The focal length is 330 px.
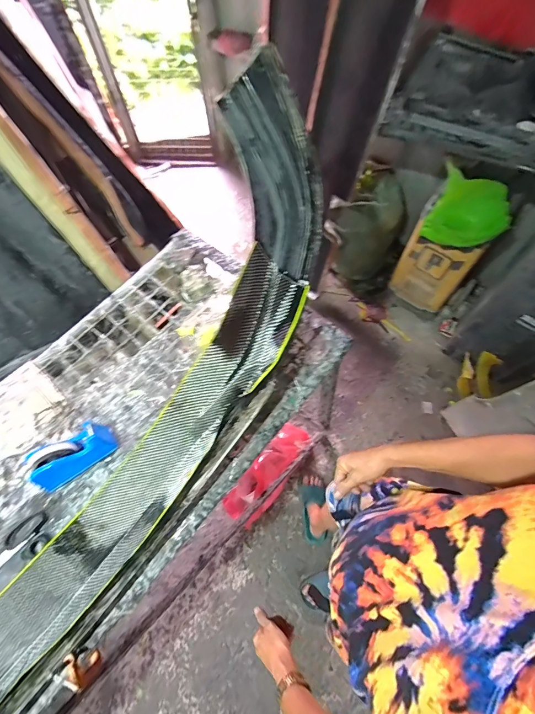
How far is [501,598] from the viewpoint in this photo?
223 millimetres

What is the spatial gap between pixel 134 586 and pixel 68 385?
1.626 feet

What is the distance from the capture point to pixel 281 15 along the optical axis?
120.6cm

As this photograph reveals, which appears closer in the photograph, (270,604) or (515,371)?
(270,604)

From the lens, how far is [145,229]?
1.566 m

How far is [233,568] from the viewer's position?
1.300 metres

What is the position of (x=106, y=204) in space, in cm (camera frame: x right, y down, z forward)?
(-76.6, -72.2, 155.2)

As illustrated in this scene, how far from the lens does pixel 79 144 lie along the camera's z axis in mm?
1299

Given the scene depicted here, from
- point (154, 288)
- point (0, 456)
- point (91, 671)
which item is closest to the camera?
point (91, 671)

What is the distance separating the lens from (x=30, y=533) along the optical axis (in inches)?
26.94

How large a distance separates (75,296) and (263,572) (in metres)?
1.414

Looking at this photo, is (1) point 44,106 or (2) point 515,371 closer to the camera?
(1) point 44,106

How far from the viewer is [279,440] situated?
131.5 cm

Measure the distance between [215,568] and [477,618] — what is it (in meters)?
1.305

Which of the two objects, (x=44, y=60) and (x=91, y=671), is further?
(x=44, y=60)

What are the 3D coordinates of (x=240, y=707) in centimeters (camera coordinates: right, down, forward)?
(-9.5, 121.1, 113.1)

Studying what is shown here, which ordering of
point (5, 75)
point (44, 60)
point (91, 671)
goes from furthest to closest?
point (44, 60)
point (5, 75)
point (91, 671)

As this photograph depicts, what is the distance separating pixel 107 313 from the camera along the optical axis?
0.912 m

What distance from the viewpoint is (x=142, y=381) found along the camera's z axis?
828mm

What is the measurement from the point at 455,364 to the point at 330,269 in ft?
2.764

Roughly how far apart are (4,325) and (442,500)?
1685mm

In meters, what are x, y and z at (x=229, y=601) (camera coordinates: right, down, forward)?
(-0.148, 0.939, 1.258)

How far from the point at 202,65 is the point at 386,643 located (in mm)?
2710
